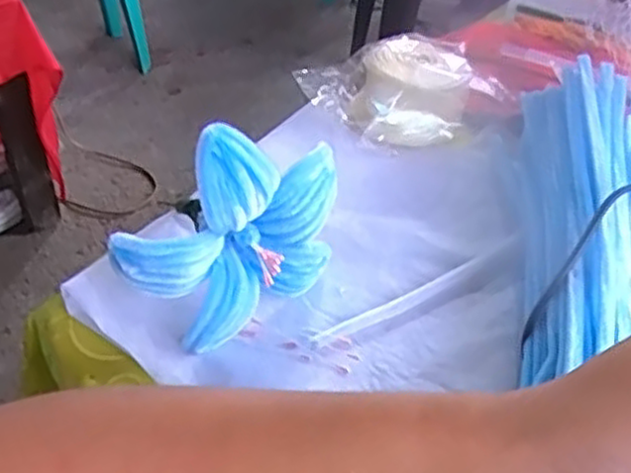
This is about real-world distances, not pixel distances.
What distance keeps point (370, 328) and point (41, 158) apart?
3.842ft

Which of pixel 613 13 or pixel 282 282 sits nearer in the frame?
pixel 282 282

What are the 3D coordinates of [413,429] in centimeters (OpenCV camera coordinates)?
(3.1, 6.1, 23.6)

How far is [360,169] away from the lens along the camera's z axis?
0.46 m

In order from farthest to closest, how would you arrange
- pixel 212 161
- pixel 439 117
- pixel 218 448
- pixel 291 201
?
pixel 439 117, pixel 291 201, pixel 212 161, pixel 218 448

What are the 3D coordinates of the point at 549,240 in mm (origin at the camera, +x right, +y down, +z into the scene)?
(114, 2, 368)

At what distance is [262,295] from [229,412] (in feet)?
0.40

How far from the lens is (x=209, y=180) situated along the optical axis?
0.30 metres

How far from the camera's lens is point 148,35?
6.666 feet

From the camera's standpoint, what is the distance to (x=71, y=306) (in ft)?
1.16

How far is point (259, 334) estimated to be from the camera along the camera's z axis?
363mm

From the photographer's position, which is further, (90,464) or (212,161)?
(212,161)

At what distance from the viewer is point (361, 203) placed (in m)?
0.43

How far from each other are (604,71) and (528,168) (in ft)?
0.24

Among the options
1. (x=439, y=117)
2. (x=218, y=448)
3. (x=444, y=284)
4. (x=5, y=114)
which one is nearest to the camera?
(x=218, y=448)

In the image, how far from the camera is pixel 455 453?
9.04 inches

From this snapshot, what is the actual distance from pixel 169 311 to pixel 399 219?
14.3cm

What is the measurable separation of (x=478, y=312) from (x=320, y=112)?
177 millimetres

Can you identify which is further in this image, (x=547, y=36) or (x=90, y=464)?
(x=547, y=36)

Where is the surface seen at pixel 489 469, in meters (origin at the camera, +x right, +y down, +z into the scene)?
(0.052, 0.070, 0.225)

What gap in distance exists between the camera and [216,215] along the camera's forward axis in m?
0.31

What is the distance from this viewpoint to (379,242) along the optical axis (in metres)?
0.41

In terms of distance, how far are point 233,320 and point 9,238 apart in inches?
49.08
